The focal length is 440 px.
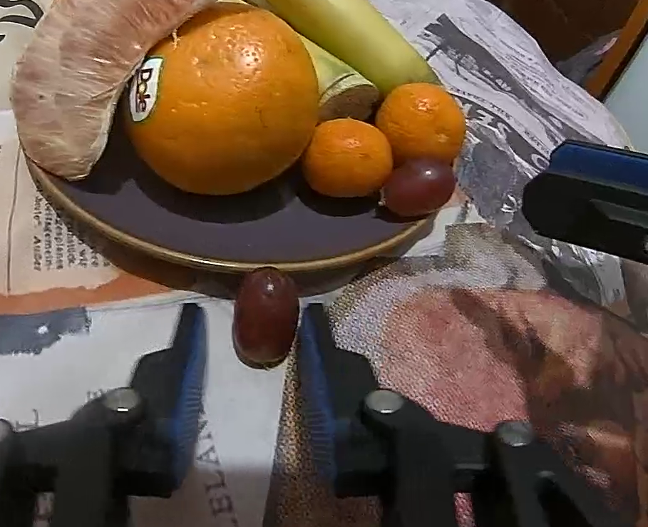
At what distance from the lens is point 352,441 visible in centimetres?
7.8

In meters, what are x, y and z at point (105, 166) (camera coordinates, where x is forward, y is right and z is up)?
(0.142, -0.079, 0.034)

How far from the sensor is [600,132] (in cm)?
30.2

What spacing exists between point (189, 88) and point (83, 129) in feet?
0.121

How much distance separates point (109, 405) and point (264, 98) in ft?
0.299

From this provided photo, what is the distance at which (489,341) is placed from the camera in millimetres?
146

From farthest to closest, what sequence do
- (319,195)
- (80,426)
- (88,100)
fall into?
(319,195) → (88,100) → (80,426)

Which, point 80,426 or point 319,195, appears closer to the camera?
point 80,426

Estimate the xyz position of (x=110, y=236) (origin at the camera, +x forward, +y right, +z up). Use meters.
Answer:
(0.117, -0.062, 0.007)

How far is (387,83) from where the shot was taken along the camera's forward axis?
17.6cm

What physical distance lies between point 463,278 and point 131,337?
117mm

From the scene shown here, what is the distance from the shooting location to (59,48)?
0.340 ft

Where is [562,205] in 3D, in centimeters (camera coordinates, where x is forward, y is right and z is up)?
(10.5, 6.5, 1.3)

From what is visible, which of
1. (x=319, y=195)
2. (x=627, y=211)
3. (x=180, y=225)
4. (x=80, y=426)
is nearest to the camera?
(x=80, y=426)

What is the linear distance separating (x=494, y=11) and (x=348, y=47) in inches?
11.39

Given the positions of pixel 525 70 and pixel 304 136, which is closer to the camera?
pixel 304 136

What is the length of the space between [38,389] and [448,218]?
0.519ft

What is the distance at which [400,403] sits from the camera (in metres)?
0.084

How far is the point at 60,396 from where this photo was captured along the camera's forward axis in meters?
0.102

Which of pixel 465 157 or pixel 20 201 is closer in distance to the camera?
pixel 20 201

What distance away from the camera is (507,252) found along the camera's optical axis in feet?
0.567

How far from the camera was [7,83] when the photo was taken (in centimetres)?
14.9

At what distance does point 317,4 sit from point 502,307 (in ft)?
0.486
